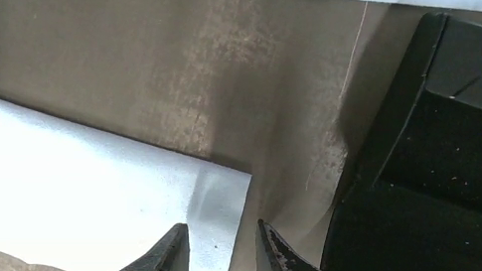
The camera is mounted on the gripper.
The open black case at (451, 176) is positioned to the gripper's right.
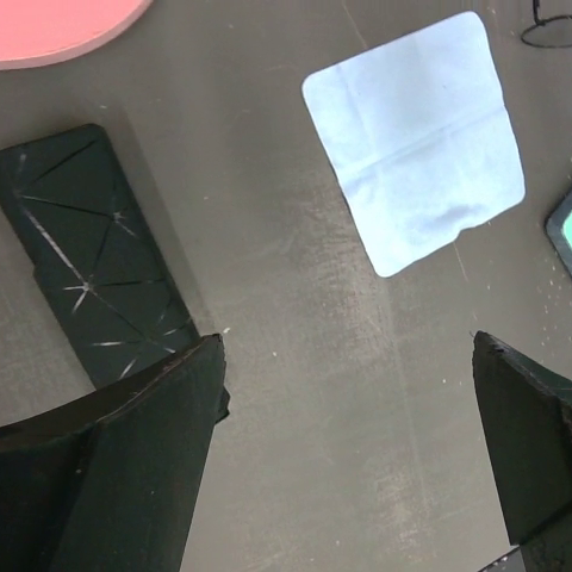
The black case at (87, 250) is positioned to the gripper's left.
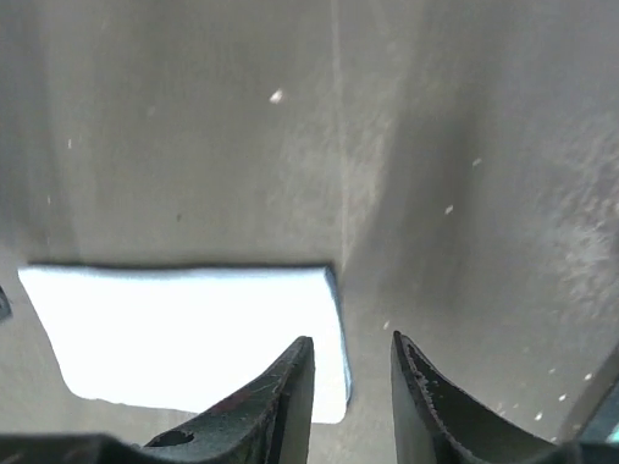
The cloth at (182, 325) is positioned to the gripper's left.
